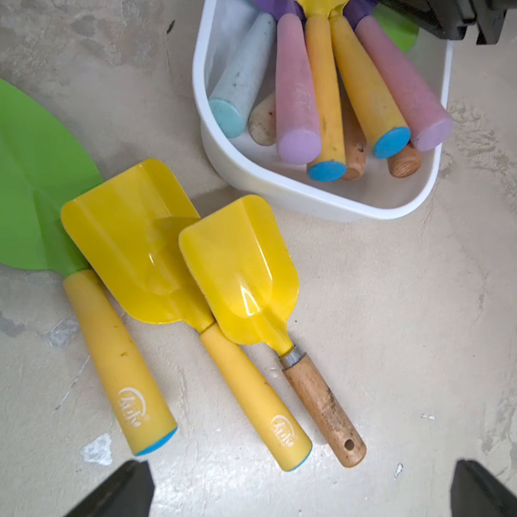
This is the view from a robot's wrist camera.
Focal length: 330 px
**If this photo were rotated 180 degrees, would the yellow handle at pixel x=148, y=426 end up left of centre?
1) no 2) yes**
1)

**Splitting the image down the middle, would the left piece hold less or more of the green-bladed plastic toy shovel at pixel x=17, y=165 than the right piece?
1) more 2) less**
1)

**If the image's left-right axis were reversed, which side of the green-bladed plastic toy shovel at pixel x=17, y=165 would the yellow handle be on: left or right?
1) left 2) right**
1)

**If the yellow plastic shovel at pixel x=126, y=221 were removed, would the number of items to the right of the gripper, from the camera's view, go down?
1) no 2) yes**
1)

